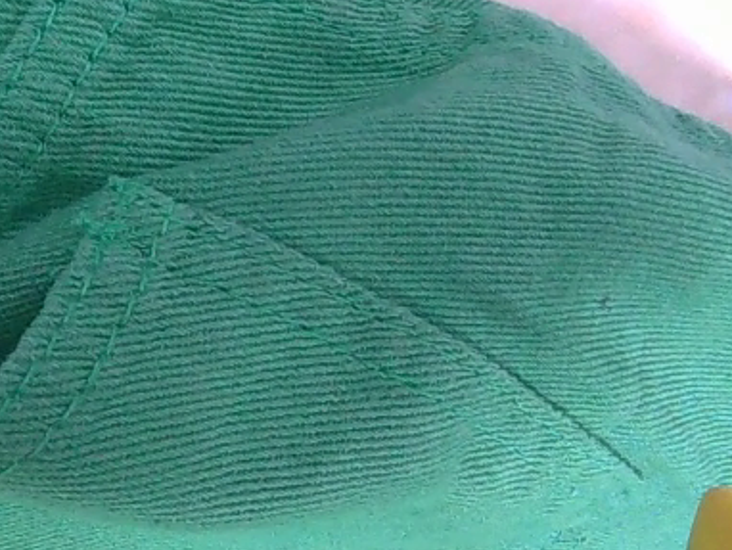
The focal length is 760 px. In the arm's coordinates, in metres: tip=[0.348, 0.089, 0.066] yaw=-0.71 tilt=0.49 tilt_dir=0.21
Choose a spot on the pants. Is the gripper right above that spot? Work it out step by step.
Pants: at (284, 261)
Spot straight below the gripper: (304, 505)
Gap right in the picture ≈ 0.000 m
Gap up in the picture ≈ 0.031 m
Picture right, in the arm's axes = (cos(yaw), sin(yaw)) = (cos(-0.71), sin(-0.71)) = (0.758, -0.652)
Picture up, in the arm's axes = (-sin(yaw), cos(yaw)) = (0.652, 0.758)
Move = gap right × picture right + gap up × picture up = 0.000 × (0.758, -0.652) + 0.031 × (0.652, 0.758) = (0.020, 0.023) m
Target = tip + move = (0.348, 0.089) + (0.020, 0.023) = (0.368, 0.112) m
Distance to move = √(0.020² + 0.023²) = 0.030 m
Lined up (within 0.02 m)? 0.030 ≥ 0.02, so no
